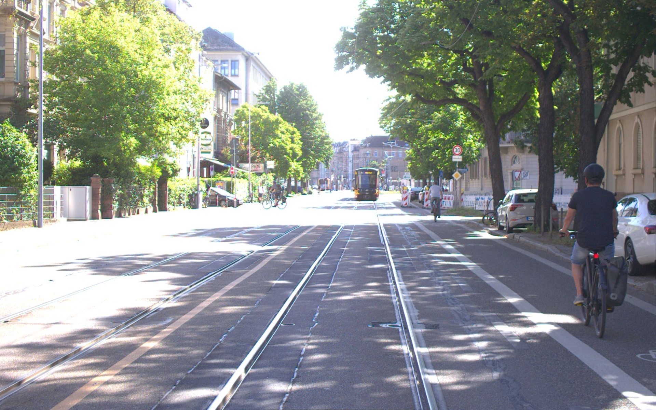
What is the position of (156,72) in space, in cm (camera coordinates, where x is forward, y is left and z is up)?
(4869, 703, 529)

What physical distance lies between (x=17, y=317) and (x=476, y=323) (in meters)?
5.35

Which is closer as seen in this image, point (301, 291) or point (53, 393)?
point (53, 393)

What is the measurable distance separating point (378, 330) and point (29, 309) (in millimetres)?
4693

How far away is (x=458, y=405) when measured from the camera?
27.3 ft

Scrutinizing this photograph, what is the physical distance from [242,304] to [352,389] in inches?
251

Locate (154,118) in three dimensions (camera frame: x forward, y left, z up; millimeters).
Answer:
(50554, 7385, 3538)

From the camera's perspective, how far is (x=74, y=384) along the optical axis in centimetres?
903

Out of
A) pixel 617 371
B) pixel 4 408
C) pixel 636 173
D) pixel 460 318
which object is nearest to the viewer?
pixel 4 408

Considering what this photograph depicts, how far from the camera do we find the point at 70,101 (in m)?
48.7

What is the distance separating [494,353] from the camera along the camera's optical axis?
1104 cm

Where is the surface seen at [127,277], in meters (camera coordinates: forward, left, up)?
(19.40, 3.29, -1.26)

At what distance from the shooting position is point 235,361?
1032 cm

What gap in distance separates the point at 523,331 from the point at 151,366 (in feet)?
14.8

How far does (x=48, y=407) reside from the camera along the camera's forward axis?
815 centimetres

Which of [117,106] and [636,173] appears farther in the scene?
[117,106]

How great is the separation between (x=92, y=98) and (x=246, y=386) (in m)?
40.7

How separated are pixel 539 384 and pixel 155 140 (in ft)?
141

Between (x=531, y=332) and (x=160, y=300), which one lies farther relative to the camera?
(x=160, y=300)

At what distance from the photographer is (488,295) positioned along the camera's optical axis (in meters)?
16.7

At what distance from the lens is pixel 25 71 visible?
51447mm

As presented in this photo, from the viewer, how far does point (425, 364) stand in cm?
1036

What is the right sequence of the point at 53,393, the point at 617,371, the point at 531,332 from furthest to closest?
1. the point at 531,332
2. the point at 617,371
3. the point at 53,393
